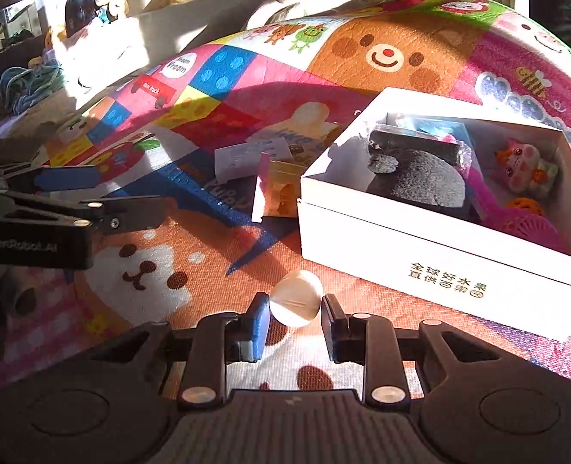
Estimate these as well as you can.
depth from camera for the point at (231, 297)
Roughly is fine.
8 inches
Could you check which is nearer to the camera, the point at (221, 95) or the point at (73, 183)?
the point at (73, 183)
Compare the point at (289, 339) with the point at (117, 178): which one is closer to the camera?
the point at (289, 339)
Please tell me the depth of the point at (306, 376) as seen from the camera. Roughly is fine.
7 inches
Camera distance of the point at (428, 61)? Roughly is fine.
13 inches
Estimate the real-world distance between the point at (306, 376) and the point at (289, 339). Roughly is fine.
1 inch
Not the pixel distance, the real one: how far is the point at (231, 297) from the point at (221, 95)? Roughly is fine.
15 inches
